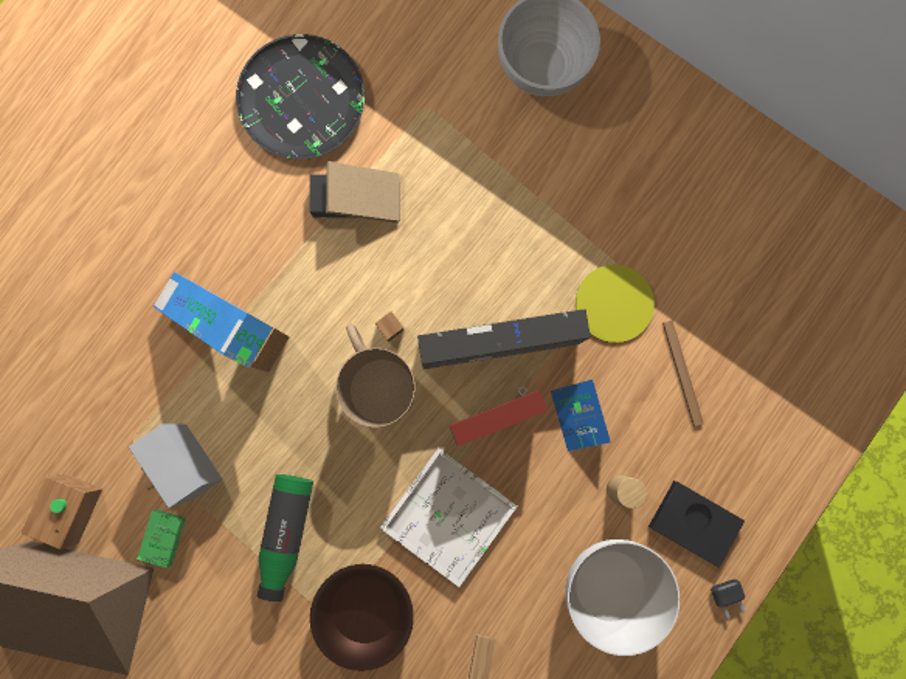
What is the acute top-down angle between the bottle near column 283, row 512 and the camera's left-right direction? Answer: 79°.
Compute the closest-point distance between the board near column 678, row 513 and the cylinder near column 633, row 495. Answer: 33 mm.
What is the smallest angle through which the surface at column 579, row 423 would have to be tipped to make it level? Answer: 43°.
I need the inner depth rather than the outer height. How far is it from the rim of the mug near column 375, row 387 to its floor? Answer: 96 mm.
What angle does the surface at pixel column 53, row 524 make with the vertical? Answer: 89°.
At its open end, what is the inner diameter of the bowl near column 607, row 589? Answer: 119 mm.
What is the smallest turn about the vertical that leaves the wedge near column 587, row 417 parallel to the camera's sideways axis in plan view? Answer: 75°.
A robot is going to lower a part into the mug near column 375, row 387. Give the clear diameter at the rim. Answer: 83 mm.
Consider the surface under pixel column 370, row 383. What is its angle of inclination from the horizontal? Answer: 0°.
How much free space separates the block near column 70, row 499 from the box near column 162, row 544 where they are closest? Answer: 70 mm.
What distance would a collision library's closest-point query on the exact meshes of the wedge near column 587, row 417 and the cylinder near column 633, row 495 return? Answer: 43 mm.
